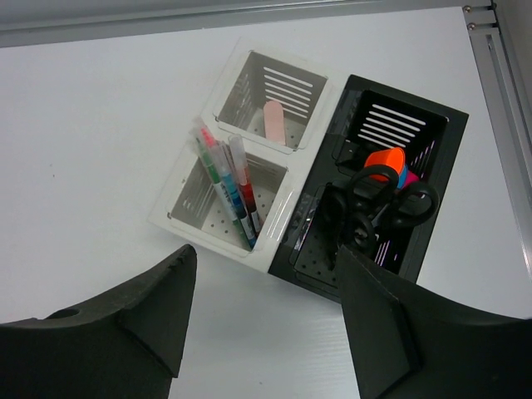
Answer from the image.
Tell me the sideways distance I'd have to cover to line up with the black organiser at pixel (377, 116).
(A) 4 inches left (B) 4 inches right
(B)

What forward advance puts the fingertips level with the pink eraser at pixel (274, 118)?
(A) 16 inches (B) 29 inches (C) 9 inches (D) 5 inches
(C)

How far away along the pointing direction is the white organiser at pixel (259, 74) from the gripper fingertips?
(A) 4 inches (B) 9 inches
(B)

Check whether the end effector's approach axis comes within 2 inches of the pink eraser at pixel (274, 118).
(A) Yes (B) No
(B)

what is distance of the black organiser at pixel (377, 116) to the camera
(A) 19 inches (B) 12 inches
(B)

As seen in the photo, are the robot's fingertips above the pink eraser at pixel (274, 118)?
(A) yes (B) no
(B)

